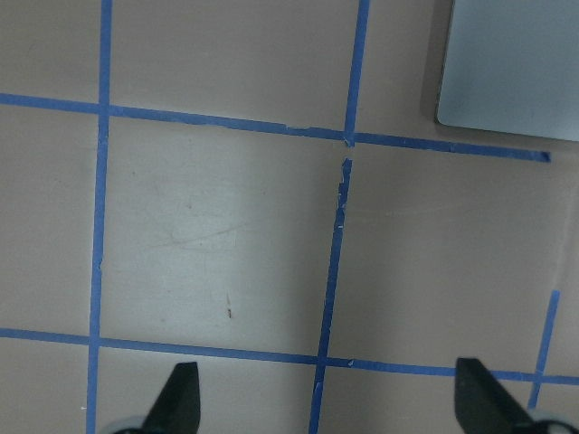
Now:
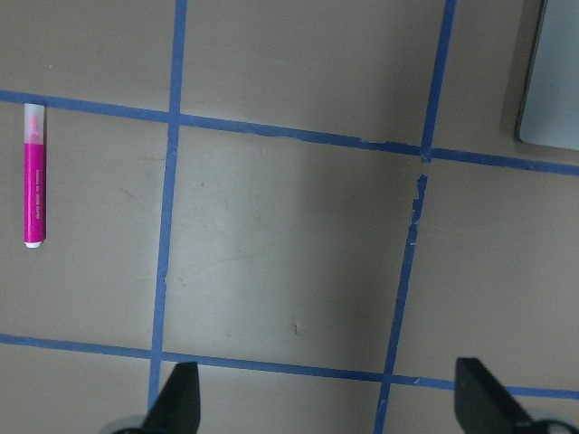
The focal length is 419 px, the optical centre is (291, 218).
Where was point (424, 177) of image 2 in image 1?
[349, 161]
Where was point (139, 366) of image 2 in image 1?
[78, 353]
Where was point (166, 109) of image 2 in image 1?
[96, 101]
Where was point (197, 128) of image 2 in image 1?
[126, 118]
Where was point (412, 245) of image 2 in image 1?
[341, 228]
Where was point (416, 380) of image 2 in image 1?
[350, 362]
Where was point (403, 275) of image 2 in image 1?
[332, 258]
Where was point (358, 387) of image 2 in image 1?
[295, 370]
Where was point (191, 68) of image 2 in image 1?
[118, 60]
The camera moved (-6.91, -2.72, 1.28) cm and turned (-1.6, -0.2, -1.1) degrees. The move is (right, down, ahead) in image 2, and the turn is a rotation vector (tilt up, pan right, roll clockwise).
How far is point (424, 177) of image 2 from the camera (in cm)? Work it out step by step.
Match in image 1: (349, 161)
Lens distortion: small
Without the rotation = (349, 161) rotated by (1.6, 0.2, 1.1) degrees = (352, 150)
Shift in x = 352 - 424 = -72 px
Pixels from centre = 352 - 291 = 61 px
Depth = (focal length · move right - pixels from centre · move ahead) / shift = (419 · (-6.91) - 61 · 1.28) / (-72) = (-2895.29 - 78.08) / (-72) = -2973.37 / (-72) = 41.3 cm
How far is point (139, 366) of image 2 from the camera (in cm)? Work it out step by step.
Match in image 1: (78, 353)
Lens distortion: small
Without the rotation = (78, 353) rotated by (1.6, 0.2, 1.1) degrees = (79, 336)
Shift in x = 79 - 139 = -60 px
Pixels from centre = 79 - 291 = -212 px
Depth = (focal length · move right - pixels from centre · move ahead) / shift = (419 · (-6.91) - (-212) · 1.28) / (-60) = (-2895.29 - (-271.36)) / (-60) = -2623.93 / (-60) = 43.7 cm
